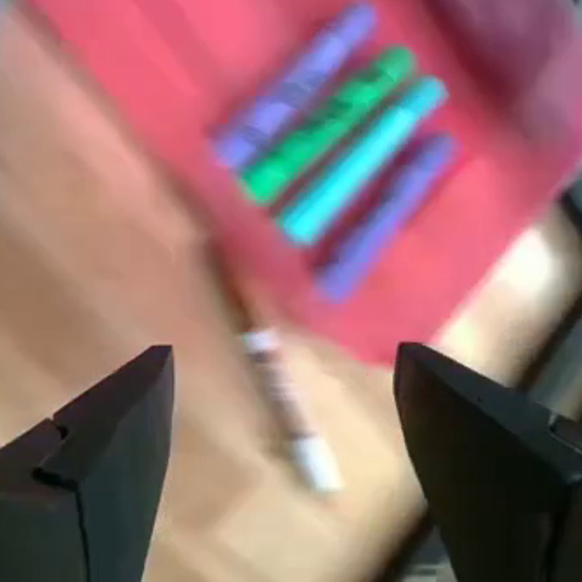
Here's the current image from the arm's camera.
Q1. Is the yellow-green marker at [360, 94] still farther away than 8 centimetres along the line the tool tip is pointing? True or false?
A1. true

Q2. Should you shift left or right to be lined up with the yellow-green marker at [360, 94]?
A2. right

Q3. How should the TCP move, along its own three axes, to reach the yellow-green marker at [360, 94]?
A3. right 4.8 centimetres / up 4.0 centimetres / forward 18.5 centimetres

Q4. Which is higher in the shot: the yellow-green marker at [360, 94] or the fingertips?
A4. the yellow-green marker at [360, 94]

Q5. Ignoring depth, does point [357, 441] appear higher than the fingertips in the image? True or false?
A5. false

